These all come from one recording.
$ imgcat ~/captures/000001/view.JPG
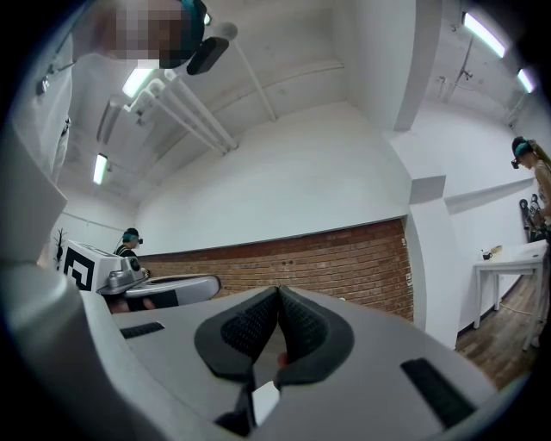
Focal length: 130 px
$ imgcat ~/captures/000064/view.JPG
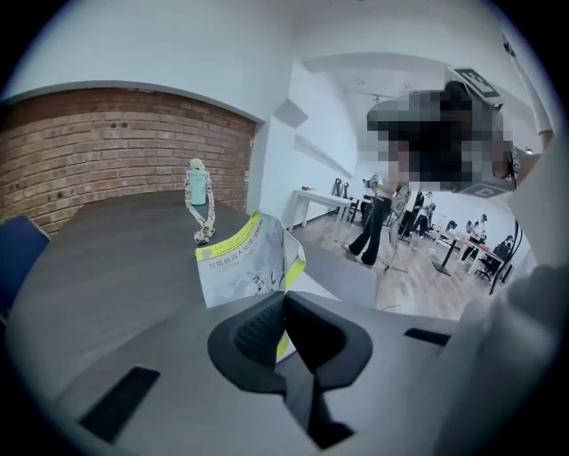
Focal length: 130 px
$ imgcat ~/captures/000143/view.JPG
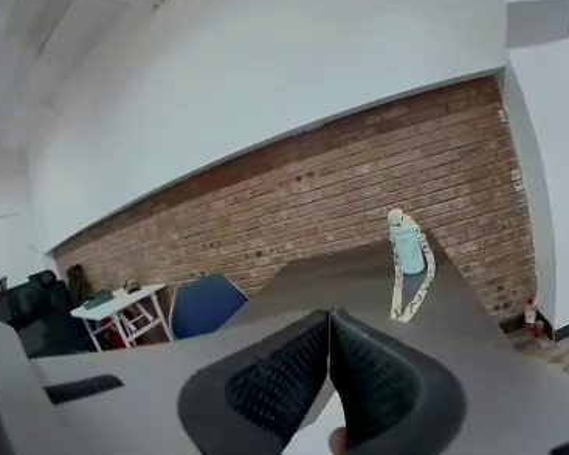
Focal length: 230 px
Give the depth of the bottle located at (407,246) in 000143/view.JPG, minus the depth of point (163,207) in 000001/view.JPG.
-5.3 ft
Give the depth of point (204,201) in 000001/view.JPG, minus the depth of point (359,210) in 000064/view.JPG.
-10.5 ft
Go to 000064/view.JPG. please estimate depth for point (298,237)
Approximately 8.1 ft
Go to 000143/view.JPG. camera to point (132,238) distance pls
Approximately 7.2 ft
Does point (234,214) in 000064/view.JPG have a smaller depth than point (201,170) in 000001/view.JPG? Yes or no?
Yes
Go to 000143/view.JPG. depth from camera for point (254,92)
Approximately 3.9 ft
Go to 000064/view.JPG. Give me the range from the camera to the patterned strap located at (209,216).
Approximately 1.7 ft
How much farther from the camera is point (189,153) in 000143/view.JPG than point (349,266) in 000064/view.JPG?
3.6 ft
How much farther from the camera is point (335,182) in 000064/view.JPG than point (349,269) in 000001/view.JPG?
9.9 ft
